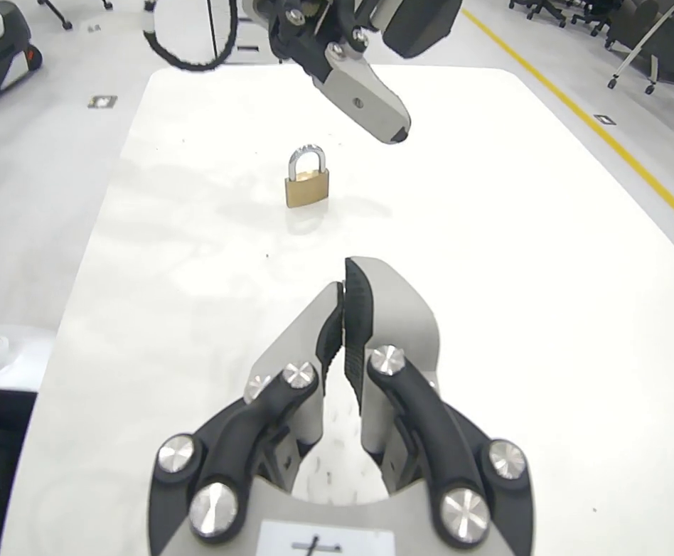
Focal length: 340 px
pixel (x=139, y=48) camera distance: 2134 millimetres
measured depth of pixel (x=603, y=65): 2775 millimetres
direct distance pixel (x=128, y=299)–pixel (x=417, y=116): 423 millimetres
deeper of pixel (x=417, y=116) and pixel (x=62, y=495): Pixel (x=417, y=116)
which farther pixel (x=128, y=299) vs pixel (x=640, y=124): Pixel (x=640, y=124)
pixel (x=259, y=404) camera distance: 76 millimetres
